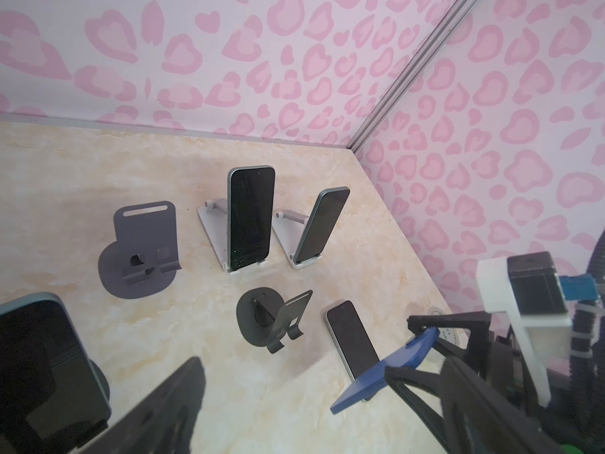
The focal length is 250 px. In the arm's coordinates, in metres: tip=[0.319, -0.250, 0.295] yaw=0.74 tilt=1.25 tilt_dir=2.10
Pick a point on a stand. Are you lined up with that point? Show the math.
Stand: pixel (140, 260)
Spot straight below the gripper: (181, 432)
Offset right in the picture ≈ -0.102 m
Offset up in the picture ≈ 0.140 m
Picture right, in the arm's axes = (cos(yaw), sin(yaw)) = (cos(0.74), sin(0.74)) = (0.738, 0.674)
Picture up, in the arm's axes = (-sin(yaw), cos(yaw)) = (-0.674, 0.738)
Move = offset right × picture right + offset up × picture up = -0.102 × (0.738, 0.674) + 0.140 × (-0.674, 0.738) = (-0.170, 0.035) m
New position = tip + move = (0.319, -0.250) + (-0.170, 0.035) = (0.149, -0.215) m
Distance to move = √((-0.170)² + 0.035²) = 0.174 m
Lined up (within 0.02 m)? 0.174 ≥ 0.02, so no
